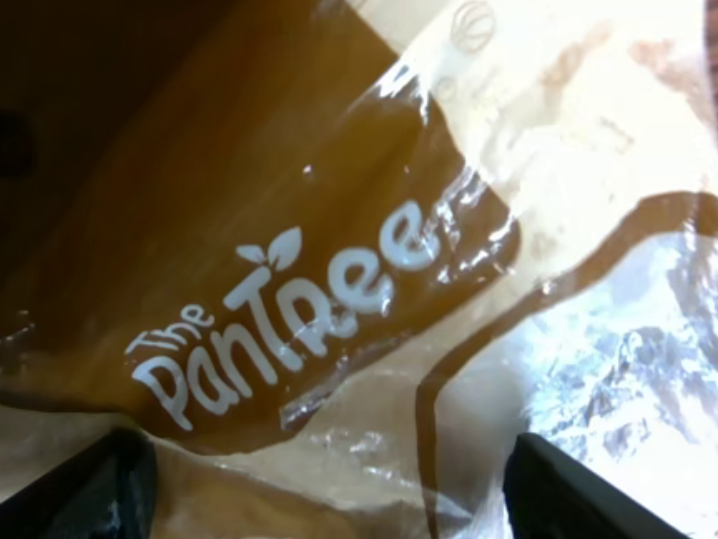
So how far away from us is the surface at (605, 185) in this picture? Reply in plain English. Around 104 mm.
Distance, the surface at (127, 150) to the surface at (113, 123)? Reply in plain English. Approximately 4 mm.
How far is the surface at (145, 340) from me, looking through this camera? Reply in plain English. About 83 mm.
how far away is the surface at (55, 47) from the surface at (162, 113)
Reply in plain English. Close to 14 mm.
